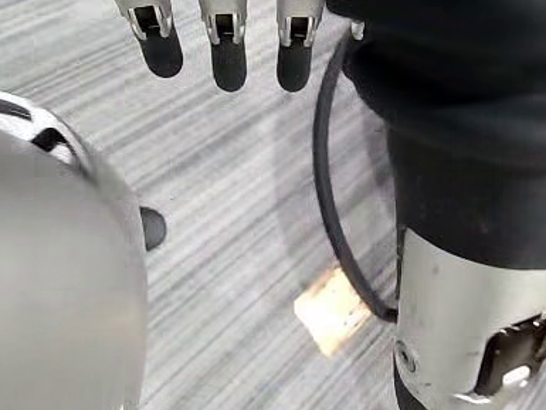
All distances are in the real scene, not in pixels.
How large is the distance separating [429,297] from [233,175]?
0.563 metres

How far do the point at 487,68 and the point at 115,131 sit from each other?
0.577 metres

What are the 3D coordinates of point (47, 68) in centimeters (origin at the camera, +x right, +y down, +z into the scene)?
(-28.8, -17.4, 54.2)

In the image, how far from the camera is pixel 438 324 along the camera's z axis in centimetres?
10.0

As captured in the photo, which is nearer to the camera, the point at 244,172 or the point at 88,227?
the point at 88,227

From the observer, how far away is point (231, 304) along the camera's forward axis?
24.90 inches

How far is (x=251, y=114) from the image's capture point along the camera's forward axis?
0.670 metres

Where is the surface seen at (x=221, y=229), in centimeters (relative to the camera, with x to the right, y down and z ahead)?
(-7.6, 3.5, 63.5)

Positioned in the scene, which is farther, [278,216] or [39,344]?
[278,216]

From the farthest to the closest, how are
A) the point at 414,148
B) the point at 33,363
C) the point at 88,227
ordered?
the point at 88,227 > the point at 33,363 > the point at 414,148

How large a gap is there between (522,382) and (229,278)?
545 mm

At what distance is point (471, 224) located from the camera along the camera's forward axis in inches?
3.12

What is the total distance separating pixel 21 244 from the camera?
4.75 inches

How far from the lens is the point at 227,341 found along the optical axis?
626 millimetres

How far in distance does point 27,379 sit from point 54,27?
0.561 meters

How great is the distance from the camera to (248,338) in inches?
25.25

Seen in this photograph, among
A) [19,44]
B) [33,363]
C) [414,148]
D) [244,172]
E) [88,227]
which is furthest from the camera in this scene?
[244,172]

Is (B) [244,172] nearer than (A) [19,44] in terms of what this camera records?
No

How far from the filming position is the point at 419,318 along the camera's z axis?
0.104 m

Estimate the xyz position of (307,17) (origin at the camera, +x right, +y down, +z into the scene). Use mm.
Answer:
(12, -67, 150)

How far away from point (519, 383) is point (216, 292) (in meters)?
0.542

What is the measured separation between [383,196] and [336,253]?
146 mm

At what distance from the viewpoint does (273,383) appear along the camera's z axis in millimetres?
653
